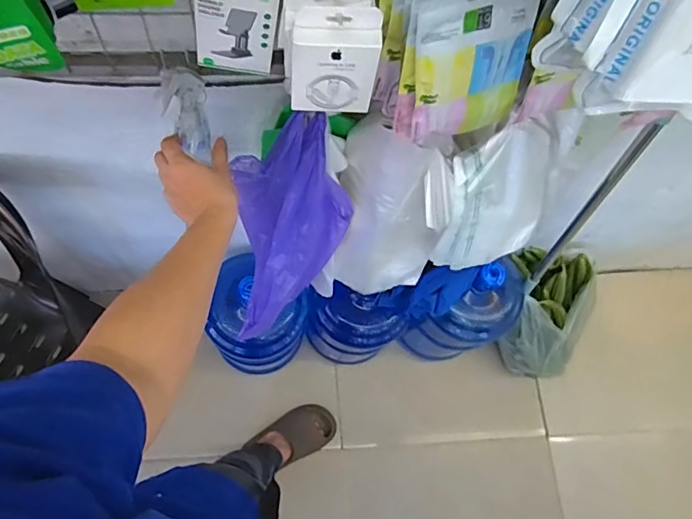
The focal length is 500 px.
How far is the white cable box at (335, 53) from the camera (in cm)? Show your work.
Edge pixels: (335, 6), (335, 114)
Actual span ≈ 9.8 cm
Span in pixels = 114 − 6 = 108 px
Distance = focal length × actual span ÷ span in pixels = 500 × 9.8 ÷ 108 = 45.4 cm
